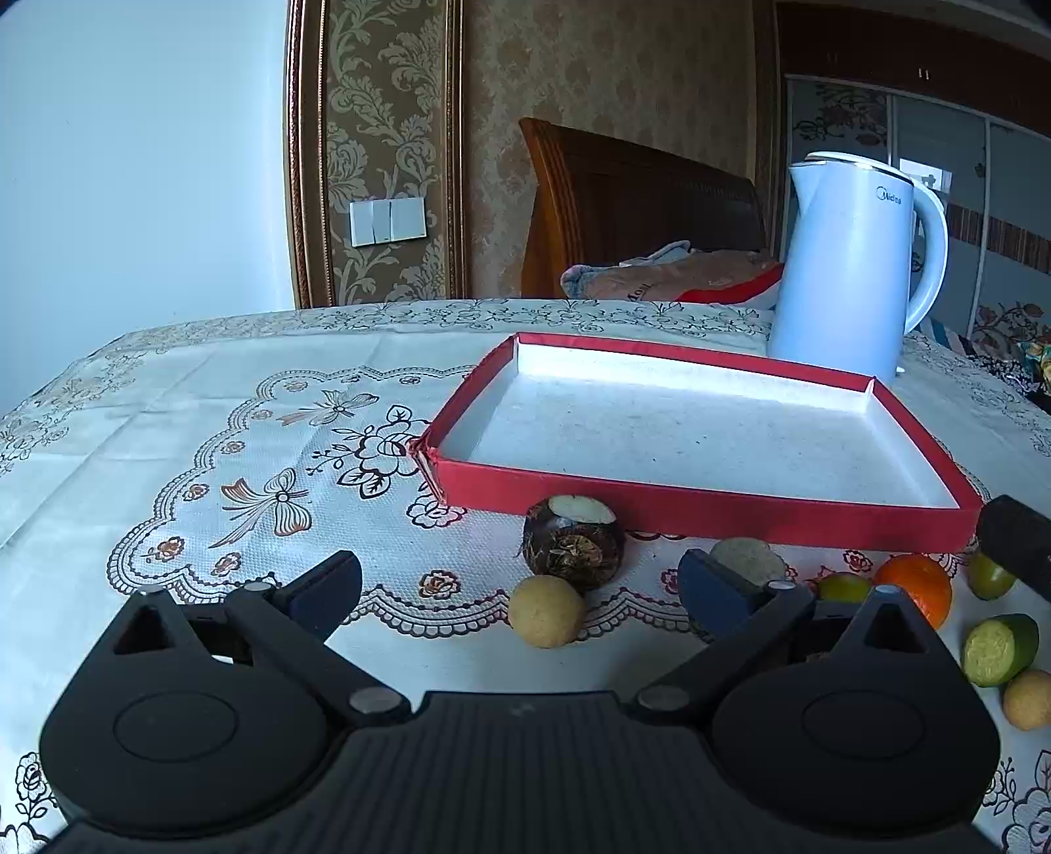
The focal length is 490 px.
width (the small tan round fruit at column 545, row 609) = 0.027 m
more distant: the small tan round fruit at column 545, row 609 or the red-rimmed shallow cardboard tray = the red-rimmed shallow cardboard tray
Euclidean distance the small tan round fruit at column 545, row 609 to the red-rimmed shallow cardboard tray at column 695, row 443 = 0.185 m
